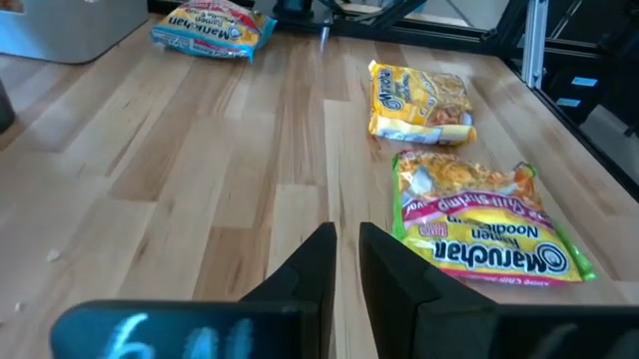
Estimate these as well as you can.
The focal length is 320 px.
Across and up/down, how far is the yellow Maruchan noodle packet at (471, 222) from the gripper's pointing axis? To center the yellow Maruchan noodle packet at (471, 222) on the tool axis, the gripper moves 9.5 centimetres to the right and 4.9 centimetres down.
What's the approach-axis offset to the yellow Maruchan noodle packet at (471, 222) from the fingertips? Roughly 10.8 centimetres.
